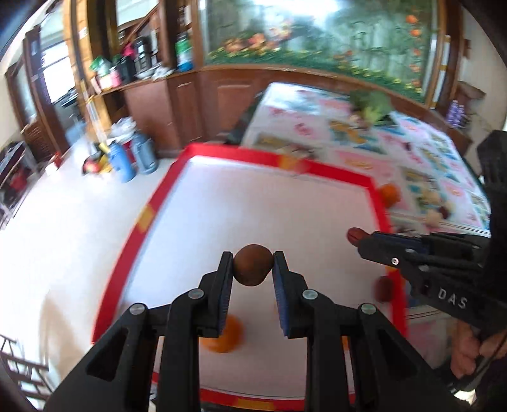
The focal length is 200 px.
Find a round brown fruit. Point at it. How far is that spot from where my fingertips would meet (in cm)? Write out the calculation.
Where the fingertips would meet: pixel (250, 259), depth: about 13.1 cm
Round brown fruit: pixel (254, 260), depth: about 10.6 cm
Ahead = object depth - fingertip depth = 10.6 - 13.1 = -2.5 cm
Right of the fingertips: about 0.2 cm
Down from the fingertips: about -0.6 cm
Distance = sqrt(ahead^2 + right^2 + down^2) = sqrt((-2.5)^2 + 0.2^2 + (-0.6)^2) = 2.6 cm
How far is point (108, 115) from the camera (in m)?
1.30
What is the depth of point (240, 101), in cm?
124.5
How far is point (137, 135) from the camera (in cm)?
123.3
